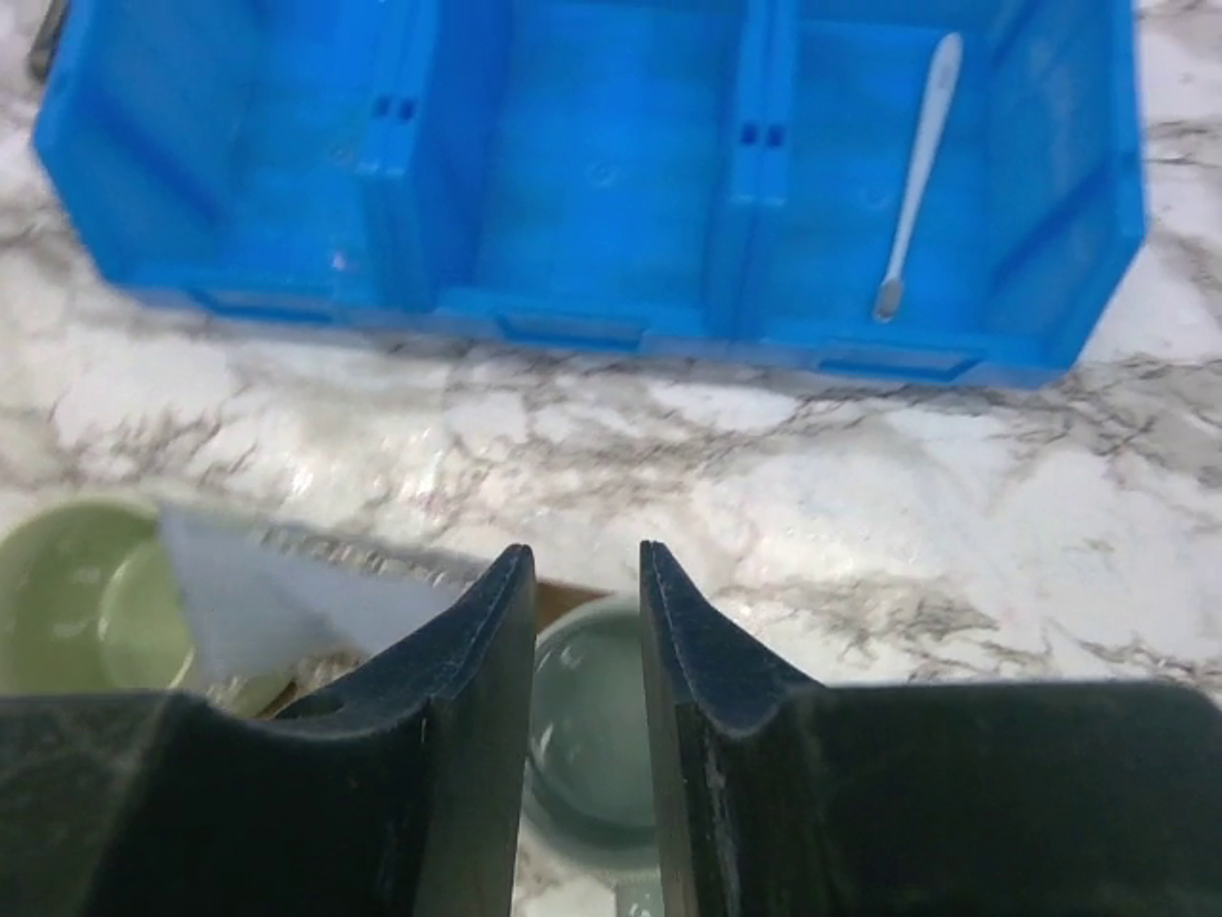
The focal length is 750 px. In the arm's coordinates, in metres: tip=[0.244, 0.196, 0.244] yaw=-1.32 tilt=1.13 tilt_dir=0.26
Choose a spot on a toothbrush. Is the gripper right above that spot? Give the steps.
Toothbrush: pixel (917, 163)
Going straight down, the gripper lands at: (616, 605)
Offset right in the image ≈ 0.166 m
Offset up in the image ≈ 0.244 m
Image right, in the arm's axes = (cos(yaw), sin(yaw)) = (cos(-1.32), sin(-1.32)) = (0.248, -0.969)
Image up, in the arm's axes = (-sin(yaw), cos(yaw)) = (0.969, 0.248)
Move = offset right × image right + offset up × image up = 0.166 × (0.248, -0.969) + 0.244 × (0.969, 0.248) = (0.278, -0.100) m
Goal = tip + move = (0.244, 0.196) + (0.278, -0.100) = (0.522, 0.096) m
Length of the move = √(0.278² + (-0.100)²) = 0.295 m
Lined up (within 0.02 m)? 0.295 ≥ 0.02, so no
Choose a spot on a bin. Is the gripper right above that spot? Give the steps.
Bin: pixel (573, 316)
Going straight down, the gripper lands at: (616, 605)
Offset right in the image ≈ -0.021 m
Offset up in the image ≈ 0.136 m
Image right, in the arm's axes = (cos(yaw), sin(yaw)) = (cos(-1.32), sin(-1.32)) = (0.248, -0.969)
Image up, in the arm's axes = (-sin(yaw), cos(yaw)) = (0.969, 0.248)
Move = offset right × image right + offset up × image up = -0.021 × (0.248, -0.969) + 0.136 × (0.969, 0.248) = (0.127, 0.054) m
Goal = tip + move = (0.244, 0.196) + (0.127, 0.054) = (0.371, 0.250) m
Length of the move = √(0.127² + 0.054²) = 0.138 m
Lined up (within 0.02 m)? 0.138 ≥ 0.02, so no
